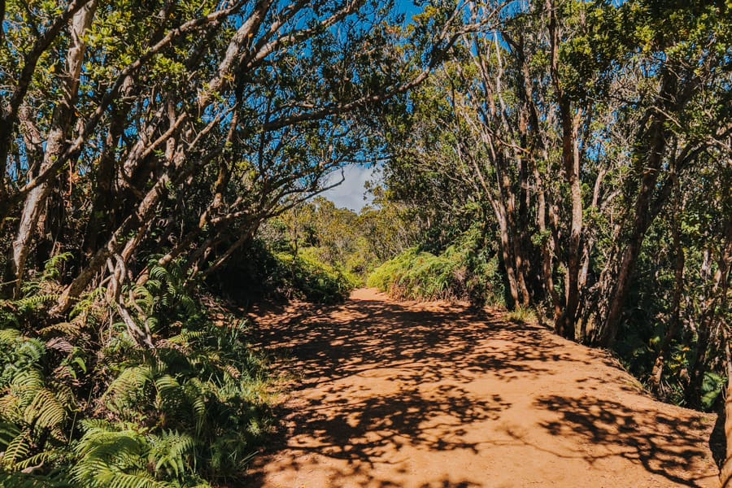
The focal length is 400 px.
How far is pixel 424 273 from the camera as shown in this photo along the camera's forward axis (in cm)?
1404

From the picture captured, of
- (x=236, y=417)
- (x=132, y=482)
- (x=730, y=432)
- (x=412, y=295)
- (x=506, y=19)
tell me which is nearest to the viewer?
(x=132, y=482)

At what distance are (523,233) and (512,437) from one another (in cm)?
783

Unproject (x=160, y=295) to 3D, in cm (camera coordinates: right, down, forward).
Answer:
(-314, 79, 618)

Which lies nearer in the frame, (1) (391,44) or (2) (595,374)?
(2) (595,374)

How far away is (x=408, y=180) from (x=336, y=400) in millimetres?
12036

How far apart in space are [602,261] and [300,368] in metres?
8.07

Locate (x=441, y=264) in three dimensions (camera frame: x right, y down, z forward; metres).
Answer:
(2.57, 0.71, 13.80)

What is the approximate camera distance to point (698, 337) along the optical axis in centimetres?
653

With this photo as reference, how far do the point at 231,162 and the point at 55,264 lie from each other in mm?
3251

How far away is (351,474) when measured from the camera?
3604 millimetres

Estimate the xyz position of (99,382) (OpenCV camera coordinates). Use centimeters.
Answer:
(-276, 144, 419)

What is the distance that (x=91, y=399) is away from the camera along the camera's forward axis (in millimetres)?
4062

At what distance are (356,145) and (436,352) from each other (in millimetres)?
4293

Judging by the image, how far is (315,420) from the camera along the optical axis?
15.5 ft

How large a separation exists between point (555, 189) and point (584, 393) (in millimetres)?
4181

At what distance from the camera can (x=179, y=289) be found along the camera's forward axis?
609 cm

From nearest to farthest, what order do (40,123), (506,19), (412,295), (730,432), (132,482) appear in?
(132,482)
(730,432)
(40,123)
(506,19)
(412,295)

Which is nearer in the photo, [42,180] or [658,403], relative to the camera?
[42,180]

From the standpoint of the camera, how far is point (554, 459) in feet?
12.2

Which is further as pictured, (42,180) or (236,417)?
(236,417)

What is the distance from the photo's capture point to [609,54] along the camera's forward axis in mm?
5527

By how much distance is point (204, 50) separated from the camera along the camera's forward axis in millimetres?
5586
